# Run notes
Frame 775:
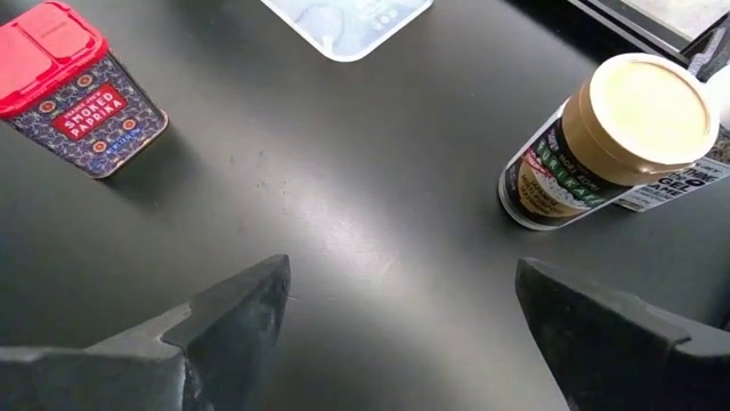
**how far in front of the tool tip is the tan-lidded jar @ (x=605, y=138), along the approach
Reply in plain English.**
Looks like 6.7 centimetres.

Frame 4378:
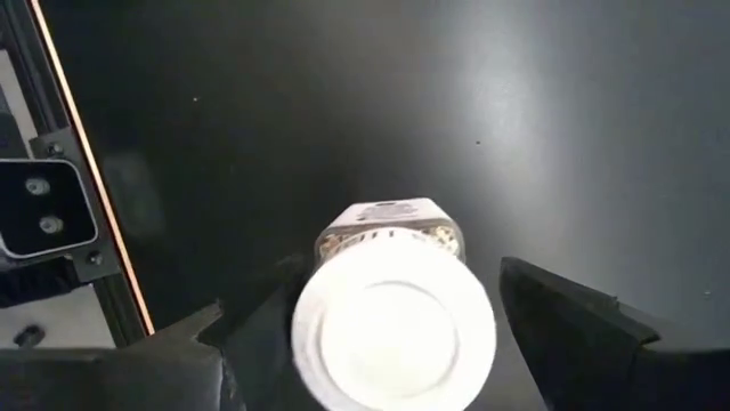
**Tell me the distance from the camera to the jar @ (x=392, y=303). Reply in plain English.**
About 7.4 centimetres from the camera.

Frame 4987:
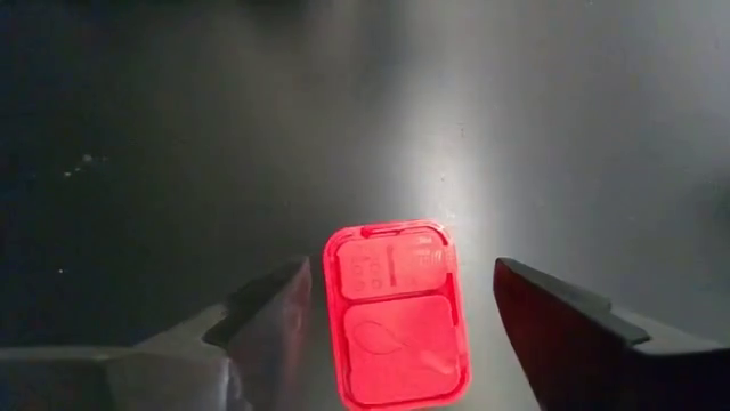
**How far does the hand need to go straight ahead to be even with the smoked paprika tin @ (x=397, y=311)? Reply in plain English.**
0.8 centimetres or so.

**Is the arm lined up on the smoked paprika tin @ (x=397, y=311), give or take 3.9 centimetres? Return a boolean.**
True

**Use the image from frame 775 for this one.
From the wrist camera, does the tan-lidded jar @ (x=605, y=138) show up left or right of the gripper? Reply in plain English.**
Confirmed: right.

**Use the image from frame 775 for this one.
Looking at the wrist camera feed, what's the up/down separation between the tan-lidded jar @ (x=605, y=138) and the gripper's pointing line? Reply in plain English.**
2.8 centimetres up relative to the gripper axis.

